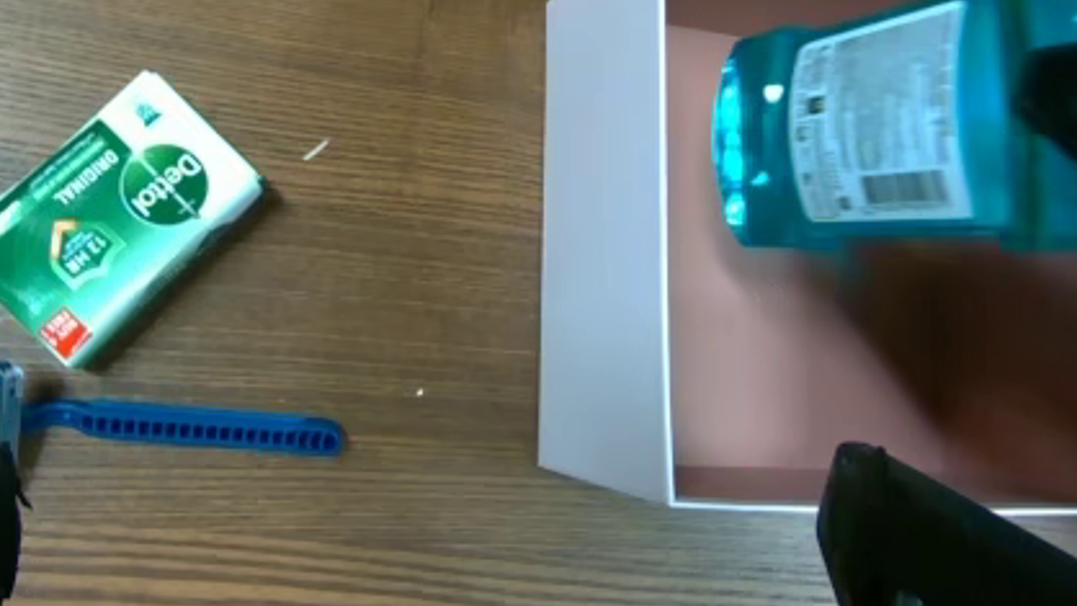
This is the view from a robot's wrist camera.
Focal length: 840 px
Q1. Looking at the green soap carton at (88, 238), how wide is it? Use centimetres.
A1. Roughly 5.4 centimetres

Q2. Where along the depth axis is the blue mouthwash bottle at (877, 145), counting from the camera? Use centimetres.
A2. Roughly 23.2 centimetres

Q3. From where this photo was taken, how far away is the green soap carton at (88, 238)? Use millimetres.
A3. Roughly 265 millimetres

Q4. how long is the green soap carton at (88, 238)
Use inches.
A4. Roughly 3.4 inches

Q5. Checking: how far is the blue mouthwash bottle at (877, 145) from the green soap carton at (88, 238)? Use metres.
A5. Roughly 0.237 metres

